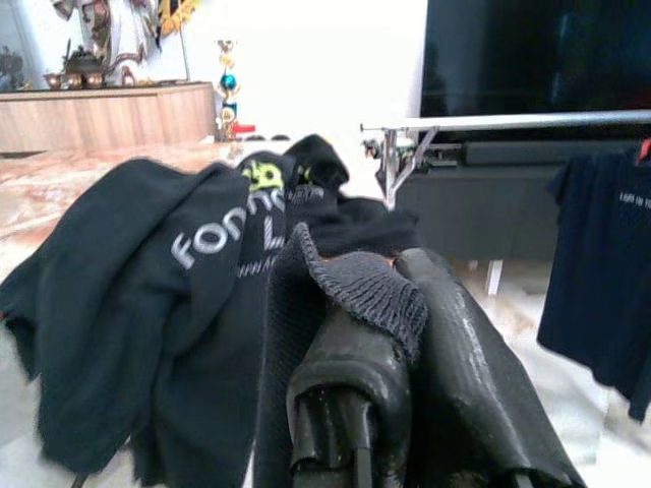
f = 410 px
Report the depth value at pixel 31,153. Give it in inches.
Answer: About 48.8 in.
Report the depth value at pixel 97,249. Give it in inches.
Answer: About 12.8 in.
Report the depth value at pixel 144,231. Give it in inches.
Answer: About 13.3 in.
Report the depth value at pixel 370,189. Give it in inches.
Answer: About 27.6 in.
